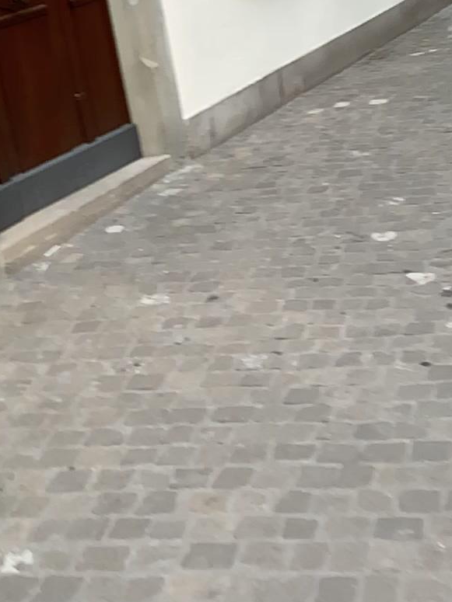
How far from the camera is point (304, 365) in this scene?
359 centimetres

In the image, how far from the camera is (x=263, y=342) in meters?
3.79

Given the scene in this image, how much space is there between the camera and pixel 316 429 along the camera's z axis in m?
3.20

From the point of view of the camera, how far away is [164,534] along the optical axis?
283 cm

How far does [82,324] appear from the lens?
416 cm
